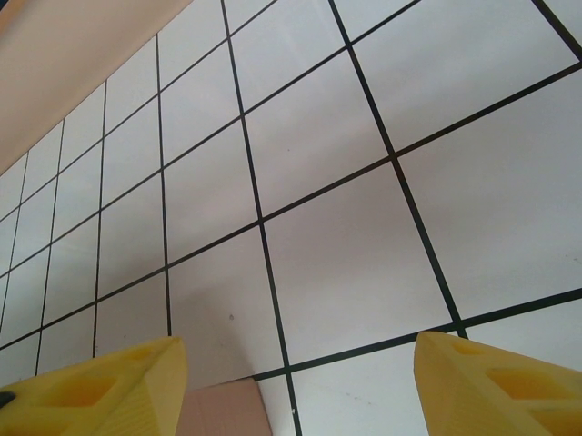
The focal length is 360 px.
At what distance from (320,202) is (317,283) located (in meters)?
0.053

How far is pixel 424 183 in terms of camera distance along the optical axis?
199 mm

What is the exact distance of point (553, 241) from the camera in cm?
15.9

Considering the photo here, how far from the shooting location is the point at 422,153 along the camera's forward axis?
20.5cm

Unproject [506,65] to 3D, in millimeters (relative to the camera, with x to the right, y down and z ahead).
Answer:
(117, -84, 192)

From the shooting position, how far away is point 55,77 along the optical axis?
1.609ft

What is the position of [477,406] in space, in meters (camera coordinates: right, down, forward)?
(0.033, 0.033, 0.063)

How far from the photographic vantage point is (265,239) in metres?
0.250

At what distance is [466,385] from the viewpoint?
0.067 meters

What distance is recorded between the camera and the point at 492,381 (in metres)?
0.066

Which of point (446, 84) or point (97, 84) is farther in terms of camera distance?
point (97, 84)

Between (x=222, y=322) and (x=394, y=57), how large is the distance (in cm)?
21.2

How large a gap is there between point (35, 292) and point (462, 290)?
0.450 metres

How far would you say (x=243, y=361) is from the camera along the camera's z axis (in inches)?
9.10

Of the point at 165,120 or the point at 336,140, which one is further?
the point at 165,120

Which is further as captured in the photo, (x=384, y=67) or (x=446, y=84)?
(x=384, y=67)

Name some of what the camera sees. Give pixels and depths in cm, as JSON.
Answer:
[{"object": "beige wall", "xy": [73, 64], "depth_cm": 47.7}]

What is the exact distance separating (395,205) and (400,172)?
21 millimetres
